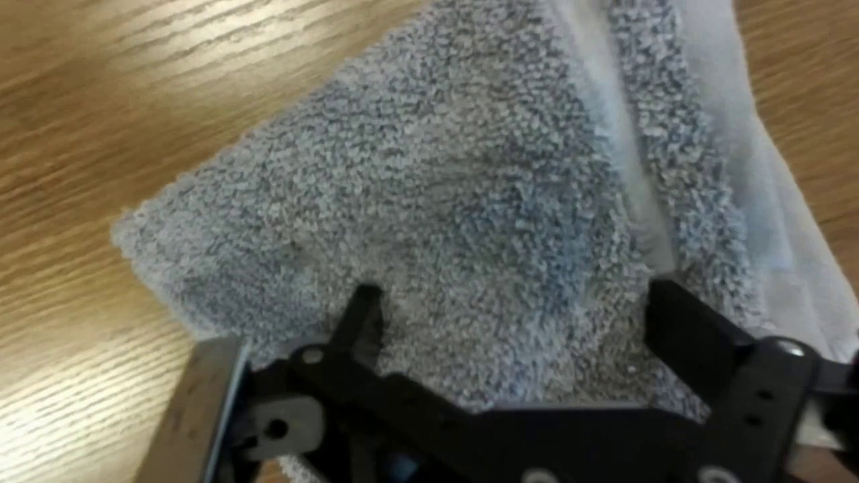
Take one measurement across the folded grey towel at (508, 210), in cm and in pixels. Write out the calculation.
Physical size ≈ 20.7 cm
Edges: (134, 210), (808, 210)
Size in the image = 808 - 134 = 674 px
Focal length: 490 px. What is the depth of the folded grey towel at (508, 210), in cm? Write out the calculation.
Depth = focal length × physical size / size in the image = 490 × 20.7 / 674 = 15.0 cm
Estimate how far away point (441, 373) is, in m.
0.158
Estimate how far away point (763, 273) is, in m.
0.149
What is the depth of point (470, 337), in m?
0.155
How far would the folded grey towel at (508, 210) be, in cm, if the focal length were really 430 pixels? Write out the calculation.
Depth = focal length × physical size / size in the image = 430 × 20.7 / 674 = 13.2 cm
